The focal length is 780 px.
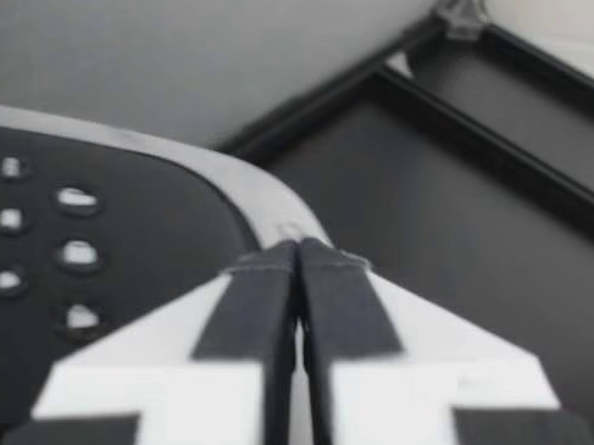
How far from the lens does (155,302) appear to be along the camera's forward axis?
0.154 metres

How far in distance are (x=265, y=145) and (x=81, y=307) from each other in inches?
18.52

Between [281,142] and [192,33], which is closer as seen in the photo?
[192,33]

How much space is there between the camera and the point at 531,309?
1.833ft

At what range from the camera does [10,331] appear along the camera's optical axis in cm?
13.8

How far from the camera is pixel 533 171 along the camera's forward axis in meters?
0.649

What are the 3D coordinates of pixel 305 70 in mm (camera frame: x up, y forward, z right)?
(124, 633, 7)

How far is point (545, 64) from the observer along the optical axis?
30.09 inches

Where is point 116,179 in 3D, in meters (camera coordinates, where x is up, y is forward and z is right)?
(0.009, 0.173, -0.040)

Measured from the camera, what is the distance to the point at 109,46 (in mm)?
442

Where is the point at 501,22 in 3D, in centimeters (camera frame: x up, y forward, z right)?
(21.2, 82.1, 21.7)

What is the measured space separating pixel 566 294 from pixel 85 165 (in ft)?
1.564

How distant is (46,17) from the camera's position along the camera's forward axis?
394mm

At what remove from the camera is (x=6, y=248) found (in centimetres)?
14.9

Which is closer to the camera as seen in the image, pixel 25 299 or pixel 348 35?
pixel 25 299

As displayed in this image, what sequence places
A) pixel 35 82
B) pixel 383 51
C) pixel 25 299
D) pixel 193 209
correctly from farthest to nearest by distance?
pixel 383 51 > pixel 35 82 > pixel 193 209 > pixel 25 299

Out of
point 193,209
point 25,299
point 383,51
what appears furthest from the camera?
point 383,51

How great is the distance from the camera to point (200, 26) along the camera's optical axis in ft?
1.627

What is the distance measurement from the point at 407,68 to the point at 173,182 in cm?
57.8

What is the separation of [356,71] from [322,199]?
15.0 cm

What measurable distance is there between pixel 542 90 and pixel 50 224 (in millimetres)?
675

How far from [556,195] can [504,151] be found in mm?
57

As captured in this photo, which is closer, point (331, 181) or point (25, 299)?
point (25, 299)
